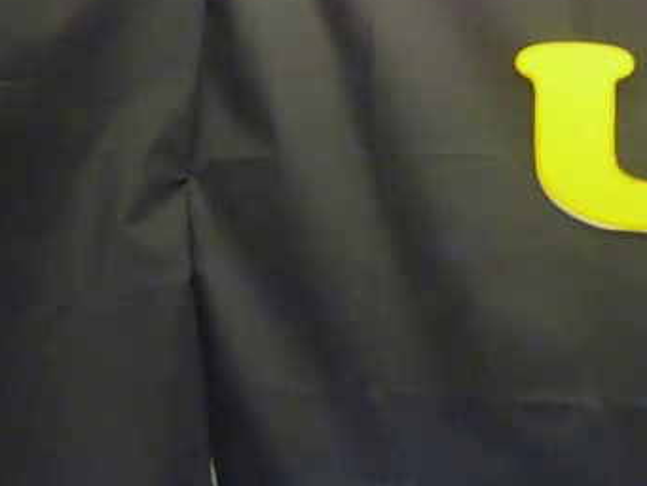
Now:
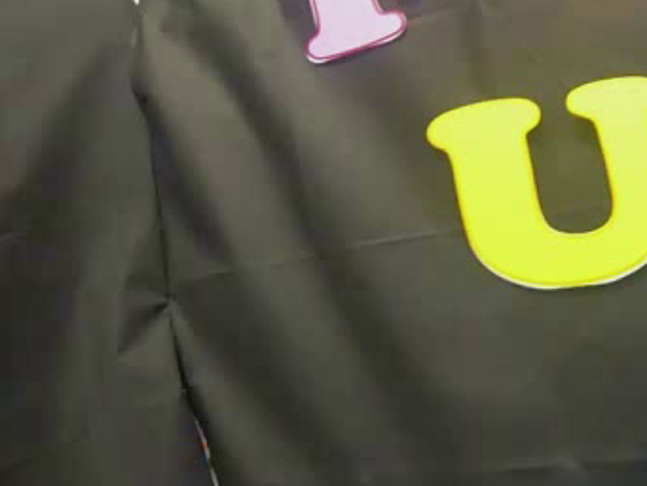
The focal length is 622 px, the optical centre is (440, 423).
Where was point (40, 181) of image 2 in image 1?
[85, 32]
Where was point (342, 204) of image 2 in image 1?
[410, 109]
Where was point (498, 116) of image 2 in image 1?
[592, 59]
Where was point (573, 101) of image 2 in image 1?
out of view
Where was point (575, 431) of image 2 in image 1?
[604, 373]
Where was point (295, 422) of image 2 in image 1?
[304, 329]
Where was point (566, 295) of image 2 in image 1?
[621, 237]
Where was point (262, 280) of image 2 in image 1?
[303, 173]
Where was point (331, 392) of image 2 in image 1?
[353, 300]
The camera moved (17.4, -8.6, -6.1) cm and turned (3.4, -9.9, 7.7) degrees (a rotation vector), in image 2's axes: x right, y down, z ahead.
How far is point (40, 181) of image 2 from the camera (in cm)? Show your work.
Same point in image 1: (85, 32)
Lens distortion: too large to triangulate
Estimated depth ≈ 77.6 cm
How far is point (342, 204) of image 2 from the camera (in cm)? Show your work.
Same point in image 1: (410, 109)
Lens distortion: too large to triangulate
Estimated depth ≈ 86.6 cm
